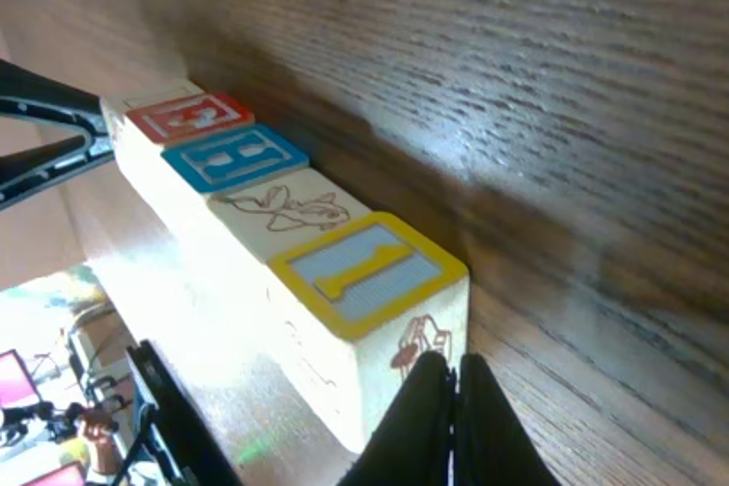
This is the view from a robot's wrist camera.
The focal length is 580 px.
Answer true or false: the blue-faced block at <242, 155> is to the left of the yellow-marked end block at <372, 267>.
true
If someone looked at this image through the back of the sheet, on which side of the blue-faced block at <242, 155> would they see the yellow-marked end block at <372, 267>, right or left?
left
In a top-to-bottom list of what's in the photo, would the blue-faced block at <242, 155> be placed ahead of the yellow-marked end block at <372, 267>?
yes
